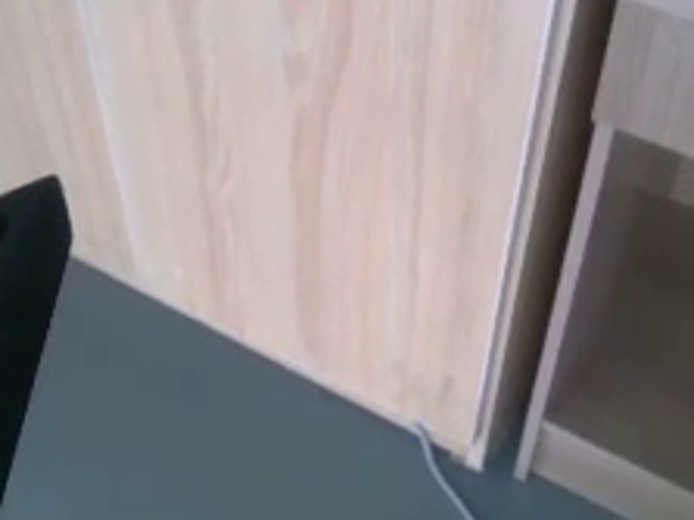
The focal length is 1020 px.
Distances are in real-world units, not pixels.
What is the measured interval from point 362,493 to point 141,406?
255 mm

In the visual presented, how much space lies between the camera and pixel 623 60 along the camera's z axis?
0.63 metres

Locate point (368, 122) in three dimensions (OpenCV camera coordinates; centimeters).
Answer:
(1.6, -10.1, 76.0)

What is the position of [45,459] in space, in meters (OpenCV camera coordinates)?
(-0.312, 0.206, 1.058)

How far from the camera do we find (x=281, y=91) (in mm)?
783

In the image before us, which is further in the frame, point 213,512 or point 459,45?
point 213,512

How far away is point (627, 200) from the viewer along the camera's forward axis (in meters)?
0.82

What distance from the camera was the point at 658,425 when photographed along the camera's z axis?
95.9cm

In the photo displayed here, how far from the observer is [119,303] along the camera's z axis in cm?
116.9

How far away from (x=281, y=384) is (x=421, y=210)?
380 mm

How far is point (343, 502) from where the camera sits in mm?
1024

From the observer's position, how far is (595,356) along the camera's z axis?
3.288 feet

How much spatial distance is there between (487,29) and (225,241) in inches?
15.24

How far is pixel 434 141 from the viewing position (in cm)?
74.0

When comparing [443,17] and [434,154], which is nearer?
[443,17]

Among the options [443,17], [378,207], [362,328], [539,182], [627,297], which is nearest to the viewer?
[443,17]

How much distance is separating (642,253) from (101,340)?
59.7cm

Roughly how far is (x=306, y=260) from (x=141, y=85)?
0.21 m

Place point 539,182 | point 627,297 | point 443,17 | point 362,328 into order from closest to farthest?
point 443,17
point 539,182
point 362,328
point 627,297

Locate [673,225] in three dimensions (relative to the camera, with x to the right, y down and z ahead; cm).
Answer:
(35.0, -3.6, 109.3)

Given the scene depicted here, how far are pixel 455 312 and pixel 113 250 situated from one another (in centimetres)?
40.3

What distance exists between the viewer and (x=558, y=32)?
2.074 feet
